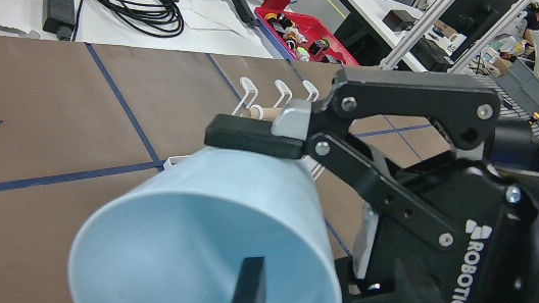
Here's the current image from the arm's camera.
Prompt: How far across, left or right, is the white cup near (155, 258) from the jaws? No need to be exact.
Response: Left by 7 cm

